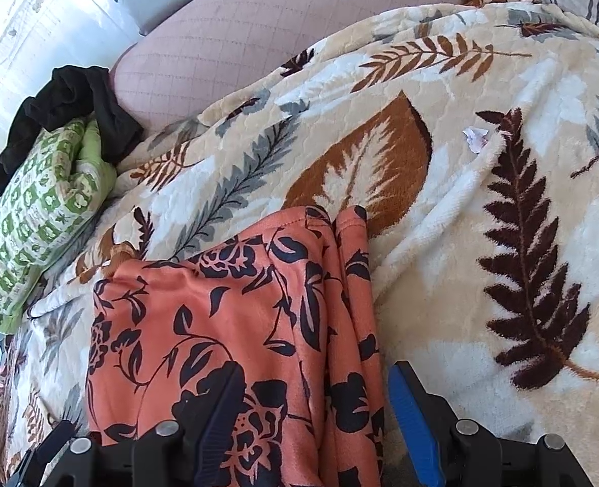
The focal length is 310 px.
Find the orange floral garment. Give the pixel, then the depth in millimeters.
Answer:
(217, 312), 179 millimeters

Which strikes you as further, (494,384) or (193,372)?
(193,372)

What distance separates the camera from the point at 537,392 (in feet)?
0.348

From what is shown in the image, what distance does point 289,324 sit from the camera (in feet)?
0.507

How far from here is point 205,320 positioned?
7.20 inches

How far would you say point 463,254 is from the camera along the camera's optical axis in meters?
0.169

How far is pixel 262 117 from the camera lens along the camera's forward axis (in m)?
0.365

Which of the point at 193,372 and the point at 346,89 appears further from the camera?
the point at 346,89

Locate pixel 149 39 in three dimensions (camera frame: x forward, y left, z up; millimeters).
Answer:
(428, 268, 375)

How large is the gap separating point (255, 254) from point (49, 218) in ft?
1.507

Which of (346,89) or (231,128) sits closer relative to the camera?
(346,89)

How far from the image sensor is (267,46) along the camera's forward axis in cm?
39.3

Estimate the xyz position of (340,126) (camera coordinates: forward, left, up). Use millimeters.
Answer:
(285, -38, 113)

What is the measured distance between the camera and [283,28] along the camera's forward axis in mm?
376

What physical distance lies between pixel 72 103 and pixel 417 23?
1.985 feet

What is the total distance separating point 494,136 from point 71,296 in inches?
21.75

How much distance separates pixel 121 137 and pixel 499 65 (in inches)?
21.41

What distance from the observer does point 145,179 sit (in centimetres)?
47.5
